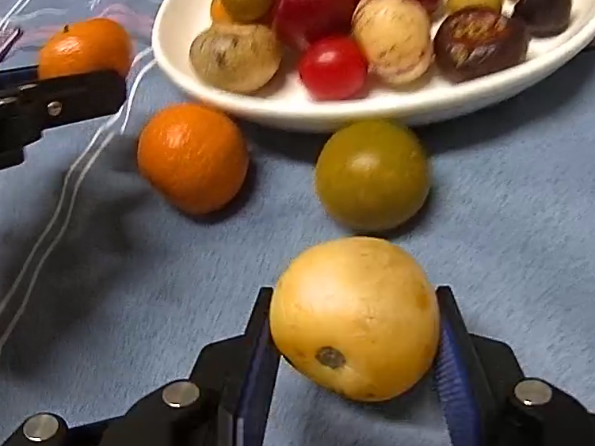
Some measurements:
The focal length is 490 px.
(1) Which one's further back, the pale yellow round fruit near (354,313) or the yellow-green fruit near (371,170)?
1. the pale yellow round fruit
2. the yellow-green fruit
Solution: 2
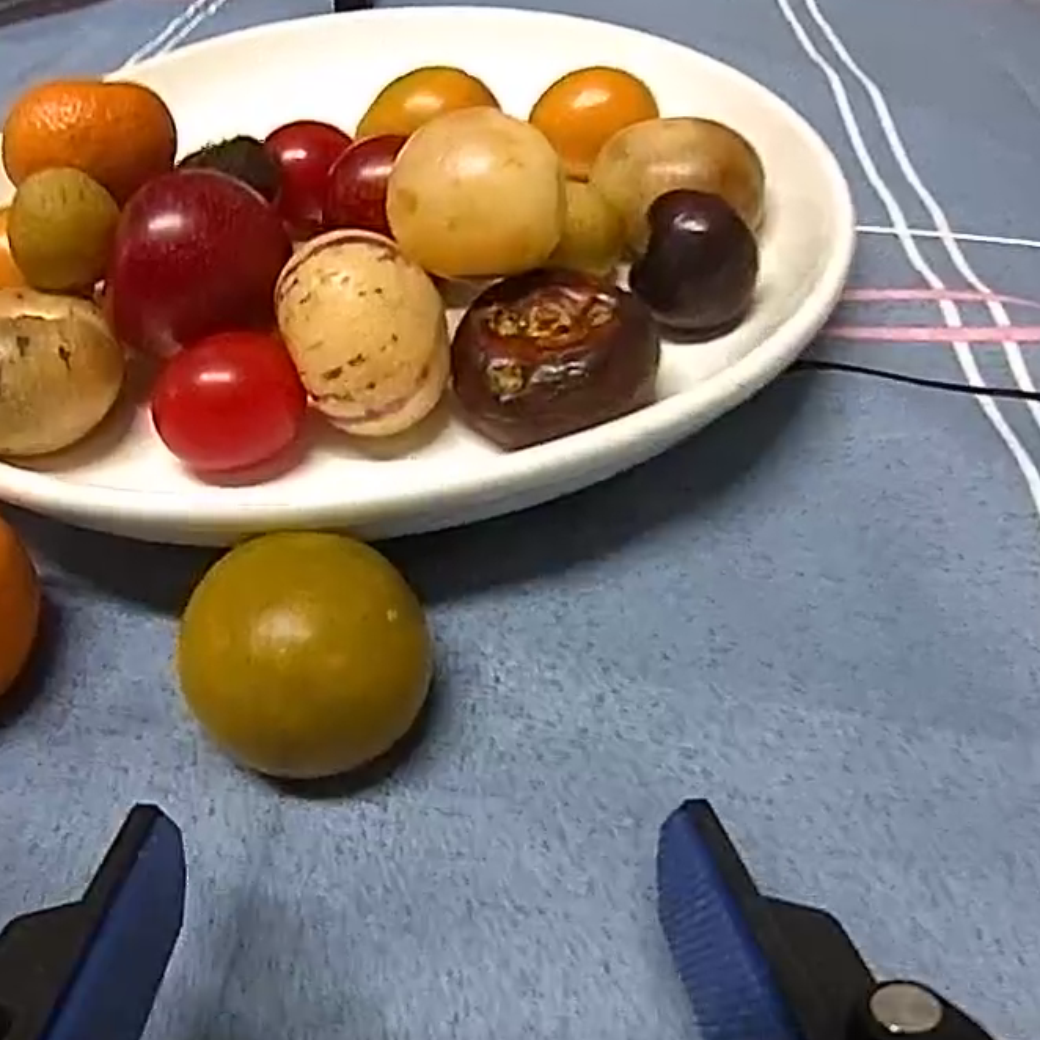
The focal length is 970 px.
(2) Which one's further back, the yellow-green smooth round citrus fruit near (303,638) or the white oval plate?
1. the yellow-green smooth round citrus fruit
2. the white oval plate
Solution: 2
